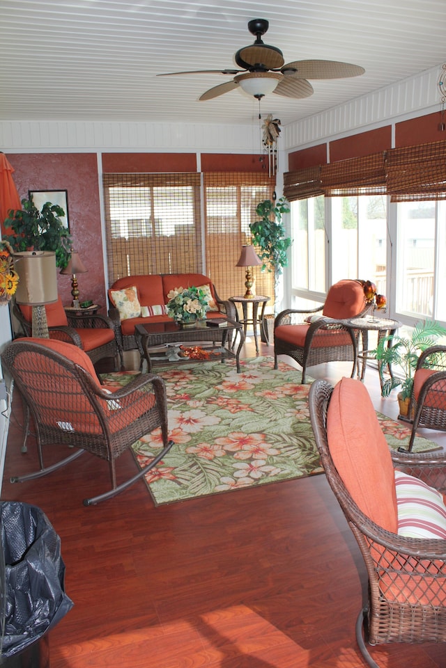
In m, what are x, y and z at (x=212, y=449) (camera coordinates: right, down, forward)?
(-0.08, 0.81, 3.90)

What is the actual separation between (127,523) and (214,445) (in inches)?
43.5

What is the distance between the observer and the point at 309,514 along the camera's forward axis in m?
3.03

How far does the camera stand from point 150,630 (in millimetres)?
2205

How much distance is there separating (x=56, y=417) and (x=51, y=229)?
3.04m

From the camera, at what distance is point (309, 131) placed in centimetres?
700

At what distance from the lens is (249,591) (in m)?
2.42

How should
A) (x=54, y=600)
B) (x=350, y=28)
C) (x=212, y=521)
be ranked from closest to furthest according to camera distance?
(x=54, y=600)
(x=212, y=521)
(x=350, y=28)

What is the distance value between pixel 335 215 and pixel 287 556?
4953 millimetres

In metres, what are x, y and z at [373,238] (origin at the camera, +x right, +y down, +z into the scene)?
(1.65, -1.05, 6.10)

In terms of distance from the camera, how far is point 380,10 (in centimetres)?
346

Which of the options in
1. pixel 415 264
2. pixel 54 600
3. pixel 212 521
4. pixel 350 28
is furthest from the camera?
pixel 415 264

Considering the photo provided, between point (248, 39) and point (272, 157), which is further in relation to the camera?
point (272, 157)

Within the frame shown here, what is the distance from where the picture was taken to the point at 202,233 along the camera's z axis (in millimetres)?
7578

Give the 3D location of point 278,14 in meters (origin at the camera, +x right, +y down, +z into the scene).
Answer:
(0.35, -2.01, 3.51)

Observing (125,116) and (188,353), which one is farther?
(125,116)

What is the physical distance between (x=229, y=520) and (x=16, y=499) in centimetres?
128

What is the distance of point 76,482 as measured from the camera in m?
3.47

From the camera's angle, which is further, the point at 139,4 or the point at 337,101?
the point at 337,101

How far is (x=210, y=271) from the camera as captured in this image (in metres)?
7.69

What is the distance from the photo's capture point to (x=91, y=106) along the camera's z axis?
598cm

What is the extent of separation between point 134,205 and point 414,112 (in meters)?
3.61

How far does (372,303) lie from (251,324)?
81.8 inches
